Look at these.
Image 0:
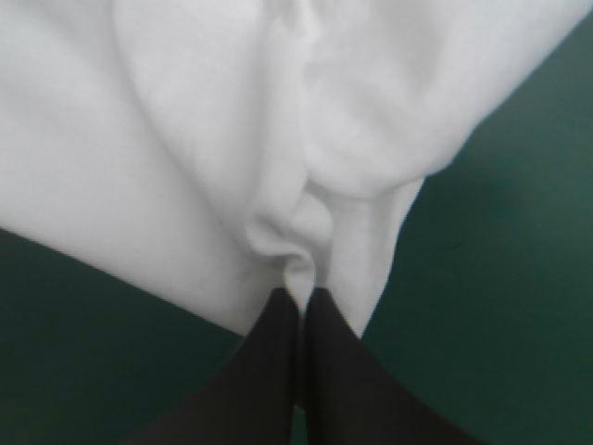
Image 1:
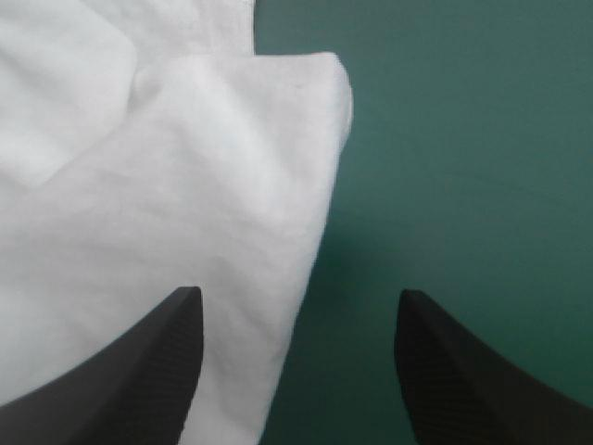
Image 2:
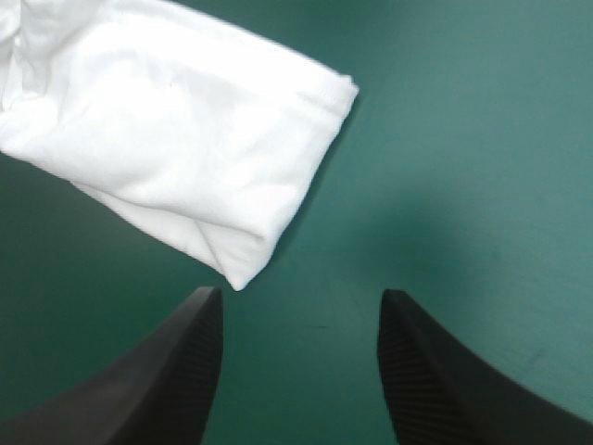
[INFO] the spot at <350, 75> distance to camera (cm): 27
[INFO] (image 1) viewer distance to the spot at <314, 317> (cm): 16
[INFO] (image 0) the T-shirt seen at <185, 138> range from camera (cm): 13
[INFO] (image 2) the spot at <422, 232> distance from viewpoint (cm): 26
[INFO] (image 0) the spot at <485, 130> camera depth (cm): 14
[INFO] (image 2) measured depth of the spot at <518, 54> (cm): 25
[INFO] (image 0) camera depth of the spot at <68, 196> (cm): 14
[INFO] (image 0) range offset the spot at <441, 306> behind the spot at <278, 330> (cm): 6
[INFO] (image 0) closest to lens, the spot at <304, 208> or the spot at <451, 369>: spot at <304, 208>
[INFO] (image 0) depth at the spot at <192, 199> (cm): 14
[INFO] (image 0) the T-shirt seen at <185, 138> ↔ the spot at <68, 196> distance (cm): 4
